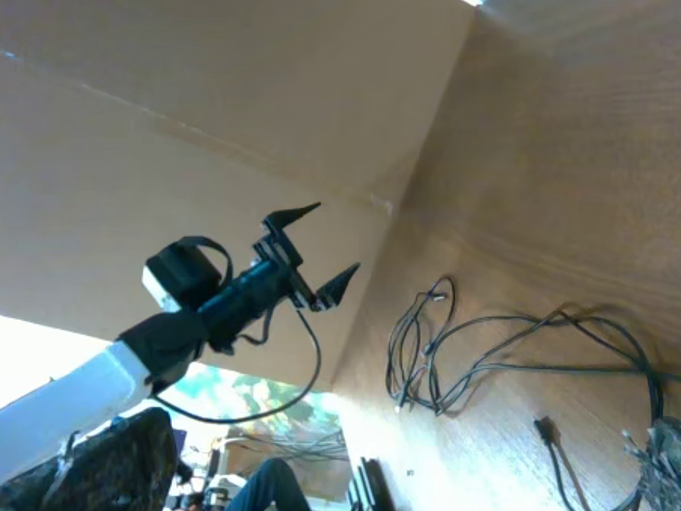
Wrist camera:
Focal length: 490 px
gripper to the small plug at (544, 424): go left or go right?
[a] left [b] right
b
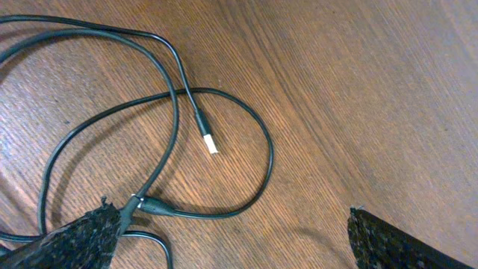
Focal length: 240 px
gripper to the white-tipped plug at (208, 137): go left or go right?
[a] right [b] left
b
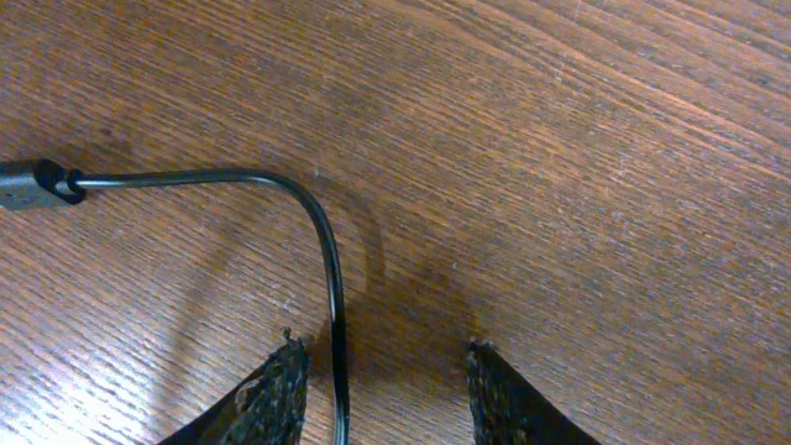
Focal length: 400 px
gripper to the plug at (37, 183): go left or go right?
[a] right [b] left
b
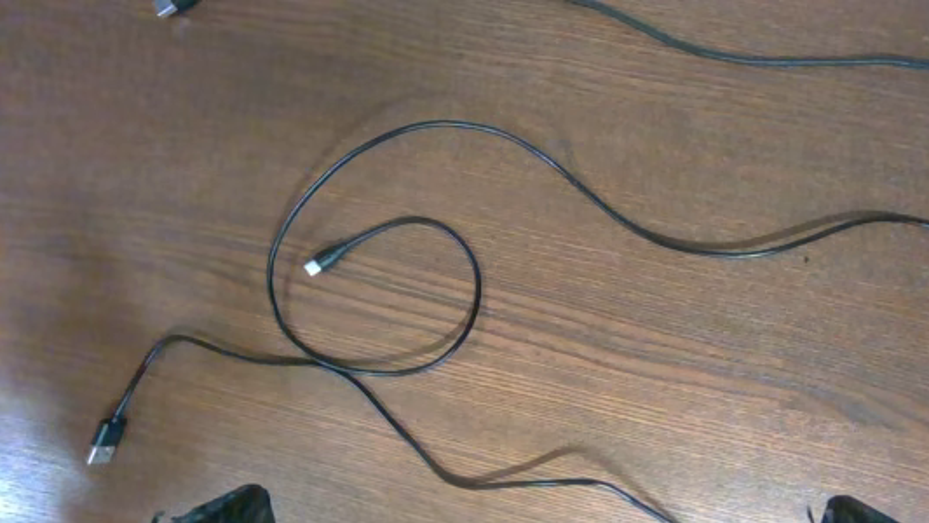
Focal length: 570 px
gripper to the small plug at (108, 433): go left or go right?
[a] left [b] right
a
